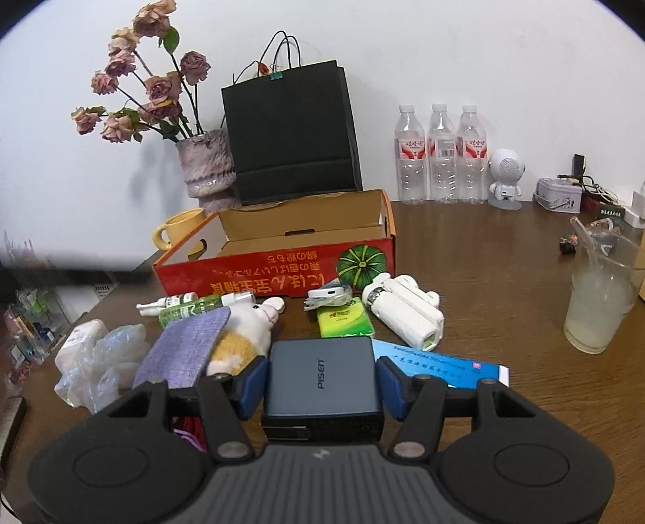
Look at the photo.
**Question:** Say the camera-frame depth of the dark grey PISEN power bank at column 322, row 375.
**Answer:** ~4.9 inches

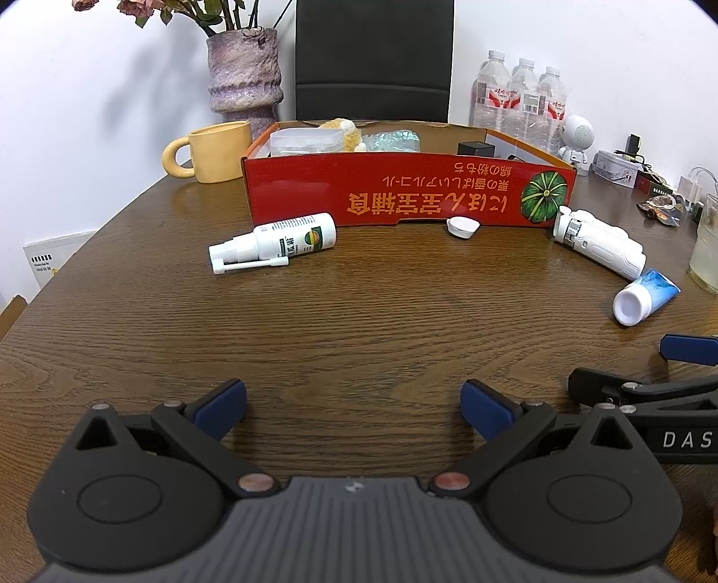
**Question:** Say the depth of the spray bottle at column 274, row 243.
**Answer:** ~9.4 inches

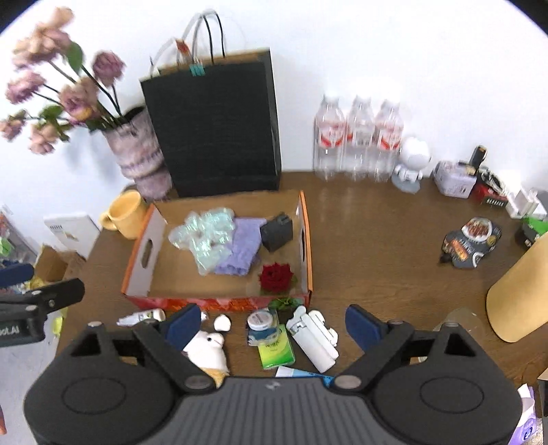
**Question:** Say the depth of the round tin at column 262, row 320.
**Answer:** ~15.5 inches

